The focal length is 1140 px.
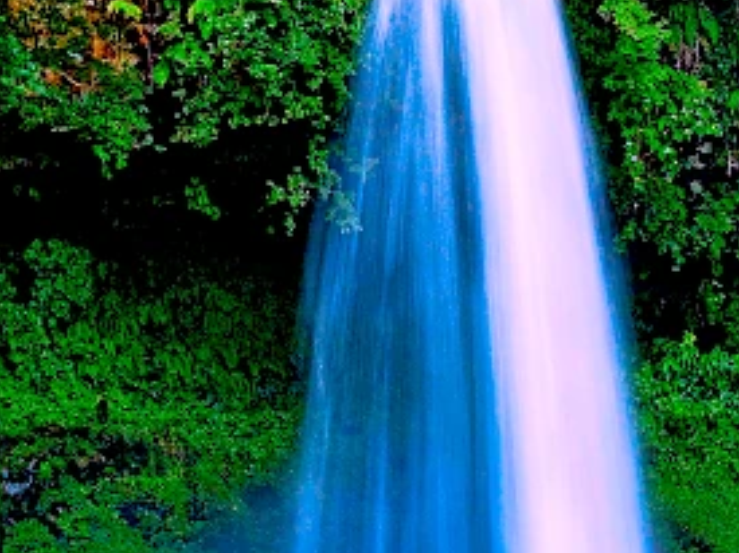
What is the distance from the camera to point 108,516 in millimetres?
9510

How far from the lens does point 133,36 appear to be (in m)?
9.67

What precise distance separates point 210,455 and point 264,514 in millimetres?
712

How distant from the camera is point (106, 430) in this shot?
10028 mm

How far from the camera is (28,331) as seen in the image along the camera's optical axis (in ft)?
34.4

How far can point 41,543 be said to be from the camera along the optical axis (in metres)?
9.17

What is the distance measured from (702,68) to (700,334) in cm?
274

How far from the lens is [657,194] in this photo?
35.4 feet

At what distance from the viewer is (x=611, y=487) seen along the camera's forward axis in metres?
10.2

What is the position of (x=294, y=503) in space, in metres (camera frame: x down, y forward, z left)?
(2.01, 10.22, 0.64)

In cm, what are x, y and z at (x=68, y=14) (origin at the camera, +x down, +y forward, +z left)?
(-202, 933, 229)

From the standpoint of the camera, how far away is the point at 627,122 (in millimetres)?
10704

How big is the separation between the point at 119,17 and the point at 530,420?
484 centimetres

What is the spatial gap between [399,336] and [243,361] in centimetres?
160

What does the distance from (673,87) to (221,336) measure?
193 inches

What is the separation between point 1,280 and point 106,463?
1.97 m

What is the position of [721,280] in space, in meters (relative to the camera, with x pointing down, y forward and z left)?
(0.04, 11.43, -3.63)

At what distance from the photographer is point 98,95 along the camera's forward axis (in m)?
9.29
